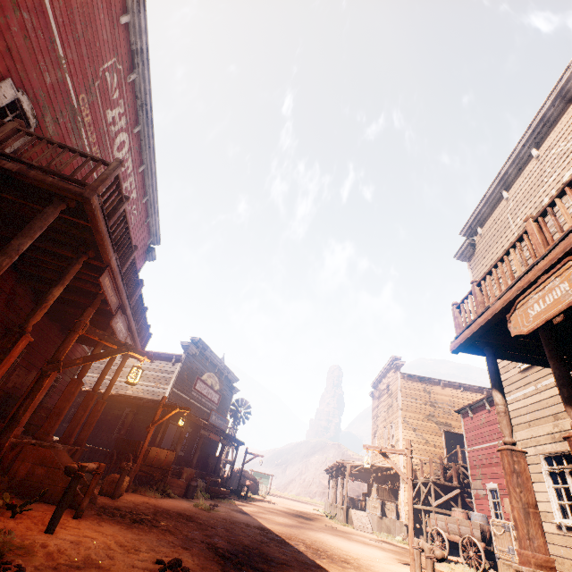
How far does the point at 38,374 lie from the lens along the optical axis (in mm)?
6719

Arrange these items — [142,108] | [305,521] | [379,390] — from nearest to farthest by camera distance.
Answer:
[142,108], [305,521], [379,390]

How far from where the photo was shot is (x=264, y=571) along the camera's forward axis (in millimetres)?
5082

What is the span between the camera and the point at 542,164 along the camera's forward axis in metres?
9.50

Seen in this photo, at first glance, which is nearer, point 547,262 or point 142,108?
point 547,262

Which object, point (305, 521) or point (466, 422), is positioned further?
point (466, 422)

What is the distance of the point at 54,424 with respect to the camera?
25.9 feet

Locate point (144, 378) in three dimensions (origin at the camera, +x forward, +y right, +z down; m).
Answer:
(19.45, -9.64, 6.29)

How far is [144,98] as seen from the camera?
1145 cm

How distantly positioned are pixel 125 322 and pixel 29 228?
4.85 m

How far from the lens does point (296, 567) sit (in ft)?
19.2

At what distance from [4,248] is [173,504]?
404 inches

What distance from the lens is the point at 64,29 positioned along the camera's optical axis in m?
7.18

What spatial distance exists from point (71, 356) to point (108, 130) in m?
10.2

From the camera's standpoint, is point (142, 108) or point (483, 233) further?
point (483, 233)

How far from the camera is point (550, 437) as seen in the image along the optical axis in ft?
24.9

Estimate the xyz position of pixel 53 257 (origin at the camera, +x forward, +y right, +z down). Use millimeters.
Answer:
(7105, -5784, -699)

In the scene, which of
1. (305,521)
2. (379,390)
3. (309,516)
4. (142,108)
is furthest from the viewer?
(379,390)

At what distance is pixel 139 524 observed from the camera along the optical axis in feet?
20.7

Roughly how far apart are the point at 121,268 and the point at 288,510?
21.0 metres

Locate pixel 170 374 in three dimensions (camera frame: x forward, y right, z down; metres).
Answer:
(19.25, -7.79, 5.99)

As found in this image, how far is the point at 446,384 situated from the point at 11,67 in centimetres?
2955

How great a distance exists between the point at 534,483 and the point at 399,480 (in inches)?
608
